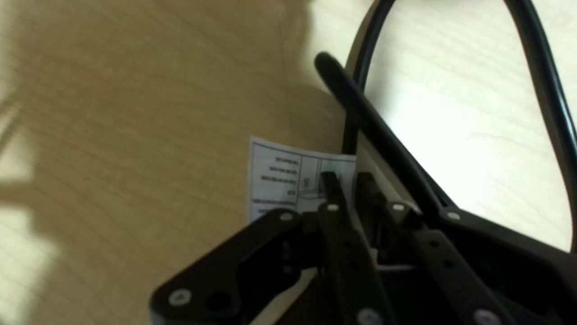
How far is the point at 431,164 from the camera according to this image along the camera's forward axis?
7.07 inches

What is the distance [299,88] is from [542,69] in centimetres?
13.8

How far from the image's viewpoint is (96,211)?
173 millimetres

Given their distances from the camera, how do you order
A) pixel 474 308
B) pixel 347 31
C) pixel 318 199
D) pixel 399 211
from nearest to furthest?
pixel 474 308, pixel 399 211, pixel 318 199, pixel 347 31

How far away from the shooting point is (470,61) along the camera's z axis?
0.613 ft

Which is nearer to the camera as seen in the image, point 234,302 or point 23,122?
point 234,302

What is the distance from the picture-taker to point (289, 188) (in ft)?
0.520

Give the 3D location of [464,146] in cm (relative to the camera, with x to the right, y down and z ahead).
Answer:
(9.5, -0.9, 18.1)

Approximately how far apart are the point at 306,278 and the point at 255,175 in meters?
0.062

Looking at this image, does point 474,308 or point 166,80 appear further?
point 166,80

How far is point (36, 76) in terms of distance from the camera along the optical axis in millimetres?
177

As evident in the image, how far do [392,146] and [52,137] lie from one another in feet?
0.565

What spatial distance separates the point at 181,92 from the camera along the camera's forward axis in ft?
0.585

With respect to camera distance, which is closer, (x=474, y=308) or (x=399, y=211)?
(x=474, y=308)

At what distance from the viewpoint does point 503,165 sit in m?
0.181

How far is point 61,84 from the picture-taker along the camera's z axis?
17.7cm

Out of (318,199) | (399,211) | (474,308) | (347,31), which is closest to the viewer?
(474,308)

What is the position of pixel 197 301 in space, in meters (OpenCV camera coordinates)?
(-0.023, 0.034, 0.082)

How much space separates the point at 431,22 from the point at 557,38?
0.075 metres

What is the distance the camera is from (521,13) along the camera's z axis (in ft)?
0.627

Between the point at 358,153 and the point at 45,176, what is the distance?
166 millimetres

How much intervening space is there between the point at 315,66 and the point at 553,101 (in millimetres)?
137

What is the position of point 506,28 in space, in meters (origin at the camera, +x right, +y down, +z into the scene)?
(0.124, -0.078, 0.191)
